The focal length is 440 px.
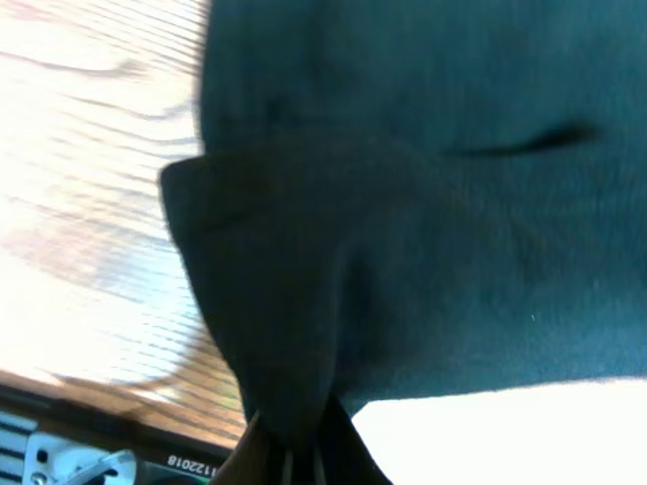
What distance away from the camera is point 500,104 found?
194 mm

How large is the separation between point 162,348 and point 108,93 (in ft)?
0.44

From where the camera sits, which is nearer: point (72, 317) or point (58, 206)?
point (58, 206)

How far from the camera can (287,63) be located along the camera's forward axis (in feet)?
0.61

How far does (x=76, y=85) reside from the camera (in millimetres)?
190

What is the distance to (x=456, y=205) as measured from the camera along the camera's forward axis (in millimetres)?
204

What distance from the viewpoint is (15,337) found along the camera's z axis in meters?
0.24

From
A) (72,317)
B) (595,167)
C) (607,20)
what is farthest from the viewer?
(72,317)

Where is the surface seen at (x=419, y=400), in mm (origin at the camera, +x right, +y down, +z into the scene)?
(54, 89, 248)

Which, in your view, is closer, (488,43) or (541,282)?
(488,43)

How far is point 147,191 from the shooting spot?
0.21 m

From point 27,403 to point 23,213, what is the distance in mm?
115

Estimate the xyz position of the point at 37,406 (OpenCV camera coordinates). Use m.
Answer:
(-0.167, 0.095, 0.245)

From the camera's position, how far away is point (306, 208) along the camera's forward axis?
0.655 ft

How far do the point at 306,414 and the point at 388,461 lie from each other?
22.3 cm

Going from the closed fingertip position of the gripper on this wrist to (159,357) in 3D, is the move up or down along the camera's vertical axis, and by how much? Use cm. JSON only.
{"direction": "down", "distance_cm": 3.1}

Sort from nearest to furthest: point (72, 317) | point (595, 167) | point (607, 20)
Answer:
point (607, 20) < point (595, 167) < point (72, 317)

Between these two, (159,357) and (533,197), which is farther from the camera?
(159,357)

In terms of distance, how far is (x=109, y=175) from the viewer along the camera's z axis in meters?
0.20

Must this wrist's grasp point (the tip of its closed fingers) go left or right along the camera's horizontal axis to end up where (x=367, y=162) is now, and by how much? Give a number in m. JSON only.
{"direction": "right", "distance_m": 0.025}

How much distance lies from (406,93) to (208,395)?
0.19 meters

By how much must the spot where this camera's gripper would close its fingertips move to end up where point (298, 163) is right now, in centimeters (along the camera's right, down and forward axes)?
(-0.6, -7.0, 10.4)

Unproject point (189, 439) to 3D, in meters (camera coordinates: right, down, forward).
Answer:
(-0.081, 0.120, 0.261)

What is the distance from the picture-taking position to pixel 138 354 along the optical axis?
241 mm

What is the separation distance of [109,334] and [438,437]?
0.20 metres

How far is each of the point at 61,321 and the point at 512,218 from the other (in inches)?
9.45

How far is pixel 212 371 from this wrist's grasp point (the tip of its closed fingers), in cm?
16.5
